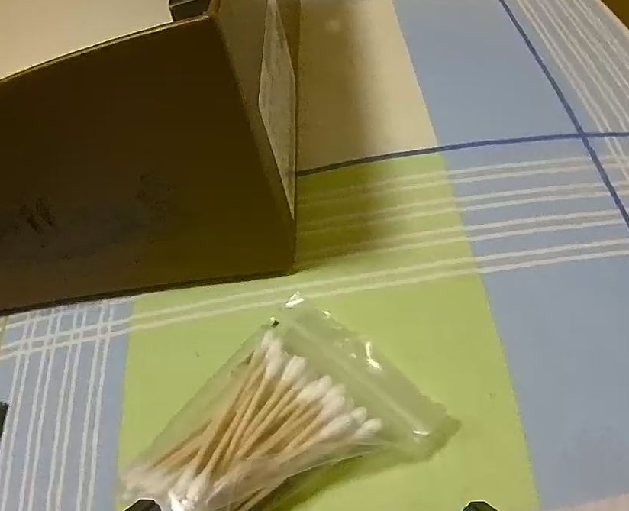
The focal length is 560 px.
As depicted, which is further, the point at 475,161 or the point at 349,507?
the point at 475,161

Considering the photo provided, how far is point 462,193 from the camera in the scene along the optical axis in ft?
0.82

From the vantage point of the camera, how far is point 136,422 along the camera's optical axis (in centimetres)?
20.5

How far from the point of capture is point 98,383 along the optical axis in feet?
0.72

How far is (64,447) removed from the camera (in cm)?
20.3

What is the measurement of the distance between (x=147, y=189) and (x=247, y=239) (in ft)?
0.15

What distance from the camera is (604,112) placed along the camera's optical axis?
0.27m

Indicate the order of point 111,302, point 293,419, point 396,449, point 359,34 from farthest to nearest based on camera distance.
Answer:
point 359,34 > point 111,302 > point 396,449 > point 293,419

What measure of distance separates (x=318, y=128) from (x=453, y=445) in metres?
0.18

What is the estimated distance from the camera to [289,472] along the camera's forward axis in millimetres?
154

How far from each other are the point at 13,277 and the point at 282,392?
0.483ft

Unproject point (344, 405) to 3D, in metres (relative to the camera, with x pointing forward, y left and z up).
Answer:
(0.162, -0.009, -0.043)

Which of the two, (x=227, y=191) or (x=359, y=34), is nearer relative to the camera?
(x=227, y=191)

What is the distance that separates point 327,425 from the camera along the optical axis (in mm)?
157

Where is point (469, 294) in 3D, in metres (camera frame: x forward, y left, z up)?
(0.215, -0.060, -0.014)

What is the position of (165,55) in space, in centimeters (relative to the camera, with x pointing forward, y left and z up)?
(15.4, 4.2, 5.9)

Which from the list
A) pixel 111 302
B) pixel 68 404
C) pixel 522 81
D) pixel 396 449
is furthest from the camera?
pixel 522 81

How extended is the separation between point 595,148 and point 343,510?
20.8 cm

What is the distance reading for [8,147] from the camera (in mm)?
173

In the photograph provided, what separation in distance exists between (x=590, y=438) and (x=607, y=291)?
0.210ft

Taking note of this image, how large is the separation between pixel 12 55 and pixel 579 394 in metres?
0.45

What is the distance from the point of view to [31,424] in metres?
0.21

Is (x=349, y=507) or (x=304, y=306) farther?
(x=304, y=306)
